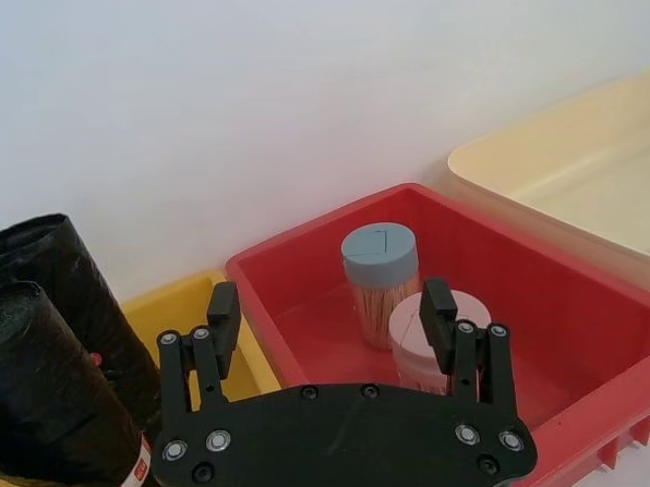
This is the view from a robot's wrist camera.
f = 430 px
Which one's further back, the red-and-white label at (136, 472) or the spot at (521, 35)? the spot at (521, 35)
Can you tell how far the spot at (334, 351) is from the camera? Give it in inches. 12.4 in
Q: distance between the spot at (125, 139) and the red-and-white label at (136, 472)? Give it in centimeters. 20.9 cm
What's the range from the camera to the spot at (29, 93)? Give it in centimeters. 26.2 cm
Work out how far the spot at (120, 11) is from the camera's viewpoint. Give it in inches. 10.5 in
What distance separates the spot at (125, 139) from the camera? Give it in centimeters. 29.2 cm
